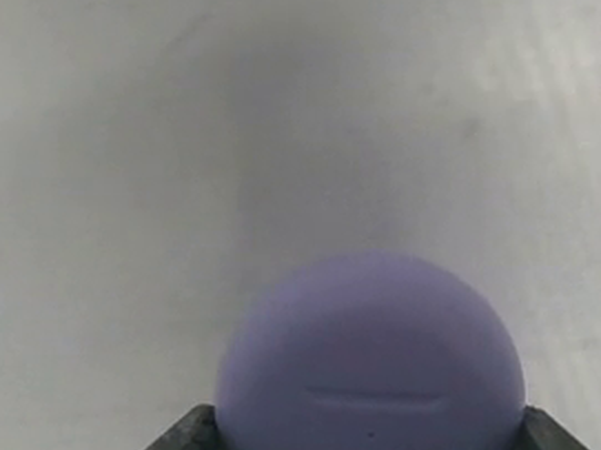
Question: How much distance separates the camera from point (249,397)?
1) 6.2 cm 2) 12.9 cm
Answer: 2) 12.9 cm

Question: Depth estimate for point (358,393), please.
1) 8.1 cm 2) 12.5 cm 3) 29.9 cm 4) 19.4 cm
Answer: 2) 12.5 cm

Question: Along the viewing direction, how far away is point (559,131)?
1) 17.3 cm 2) 40.5 cm 3) 26.5 cm 4) 62.0 cm
Answer: 1) 17.3 cm

Question: Could you tell me how far apart point (508,83) and point (559,131) really are, in cm?
Answer: 1.4 cm.

